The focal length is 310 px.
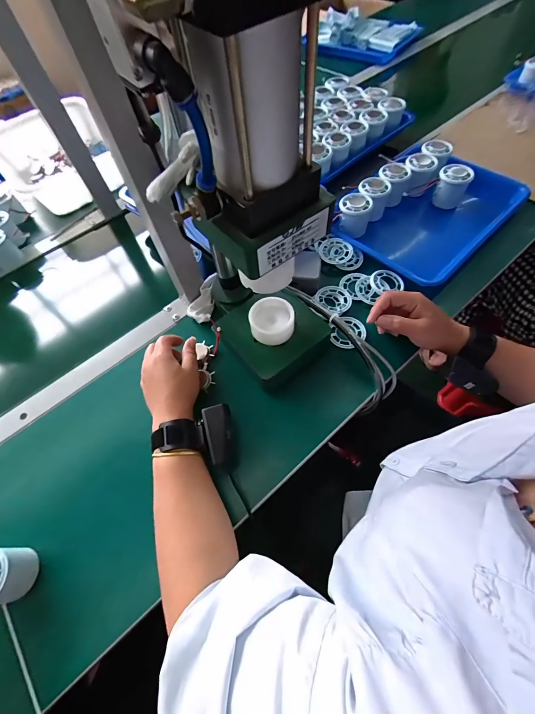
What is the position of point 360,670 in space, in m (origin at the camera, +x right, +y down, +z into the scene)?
(0.048, 0.163, 0.161)

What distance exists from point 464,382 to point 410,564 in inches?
10.78

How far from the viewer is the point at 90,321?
130.7 cm

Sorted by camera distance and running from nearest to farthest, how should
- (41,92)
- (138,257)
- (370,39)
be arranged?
(41,92) → (138,257) → (370,39)

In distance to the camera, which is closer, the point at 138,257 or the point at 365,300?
the point at 365,300

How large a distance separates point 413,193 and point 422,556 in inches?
25.29

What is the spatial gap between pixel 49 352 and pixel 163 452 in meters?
1.237

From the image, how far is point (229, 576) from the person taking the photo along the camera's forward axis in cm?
26.5

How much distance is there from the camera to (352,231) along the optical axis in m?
0.598

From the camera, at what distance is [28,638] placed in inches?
13.32

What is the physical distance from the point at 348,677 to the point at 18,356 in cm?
140.9

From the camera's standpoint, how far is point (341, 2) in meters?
1.363

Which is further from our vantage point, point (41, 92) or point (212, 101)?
point (41, 92)

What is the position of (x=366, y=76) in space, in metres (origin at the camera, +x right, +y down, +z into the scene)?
(0.341, -0.964, 1.070)

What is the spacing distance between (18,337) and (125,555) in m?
1.024

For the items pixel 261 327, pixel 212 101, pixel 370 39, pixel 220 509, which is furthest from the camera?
pixel 370 39

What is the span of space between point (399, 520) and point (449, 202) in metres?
0.621

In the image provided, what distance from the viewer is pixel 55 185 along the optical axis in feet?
2.146

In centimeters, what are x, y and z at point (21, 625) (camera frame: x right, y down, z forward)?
(-27.1, 29.6, 34.3)

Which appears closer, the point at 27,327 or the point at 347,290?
the point at 347,290

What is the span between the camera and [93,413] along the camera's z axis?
0.542 metres

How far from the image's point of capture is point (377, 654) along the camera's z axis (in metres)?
0.165

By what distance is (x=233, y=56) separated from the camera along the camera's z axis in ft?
0.513
